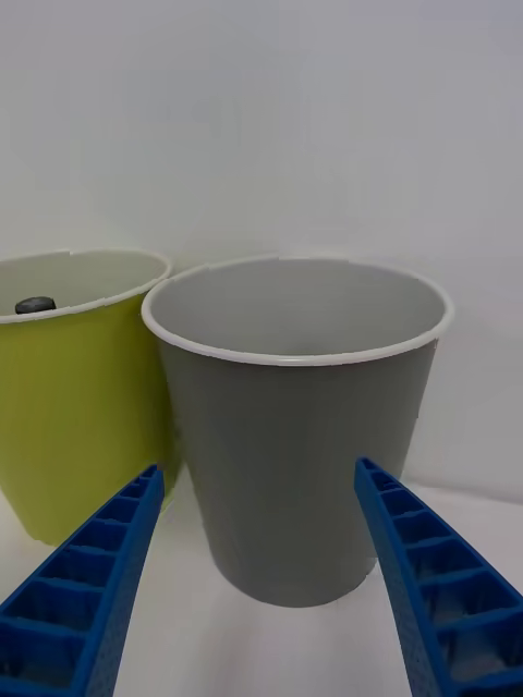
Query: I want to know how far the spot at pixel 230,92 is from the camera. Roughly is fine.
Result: 344 millimetres
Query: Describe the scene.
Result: Two round, tapered bins with white rims stand side by side on a white surface against a plain pale wall. The one on the left is yellow-green with a small dark object showing inside near the rim, and the one in the middle is gray. Two blue ribbed gripper fingers reach in from the bottom corners, on either side of the gray bin.
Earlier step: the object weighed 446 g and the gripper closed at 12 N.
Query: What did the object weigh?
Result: The object weighed 446 g.
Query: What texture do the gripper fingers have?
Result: Ribbed, with ladder-like hollow slots
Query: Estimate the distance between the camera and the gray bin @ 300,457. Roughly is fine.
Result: 248 millimetres
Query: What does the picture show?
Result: A gripper with blue fingers is positioned in front of a gray bin, with a yellow-green bin to its left.
